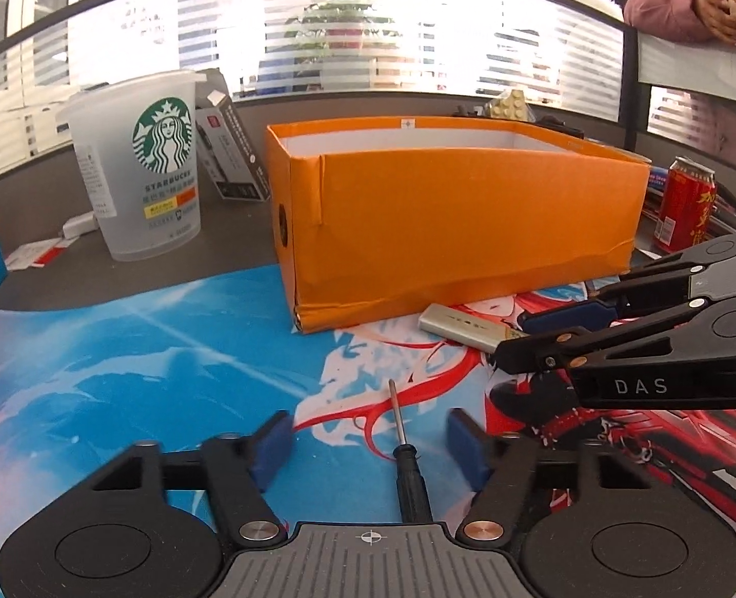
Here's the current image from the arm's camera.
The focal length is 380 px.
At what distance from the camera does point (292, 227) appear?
Roughly 0.193 meters.
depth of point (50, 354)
Roughly 0.207 meters.
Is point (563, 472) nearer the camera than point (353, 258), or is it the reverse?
Point (563, 472).
